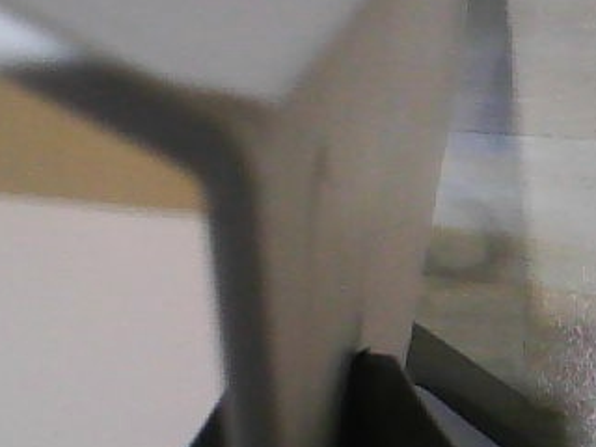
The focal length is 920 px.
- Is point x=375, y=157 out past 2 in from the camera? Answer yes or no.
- yes
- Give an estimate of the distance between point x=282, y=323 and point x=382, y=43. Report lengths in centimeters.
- about 4.4 cm
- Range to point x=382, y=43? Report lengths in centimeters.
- about 10.2 cm
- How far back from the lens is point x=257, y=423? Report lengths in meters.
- about 0.098 m
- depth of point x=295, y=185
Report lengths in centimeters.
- about 6.9 cm
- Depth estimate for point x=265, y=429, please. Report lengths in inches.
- about 3.8 in
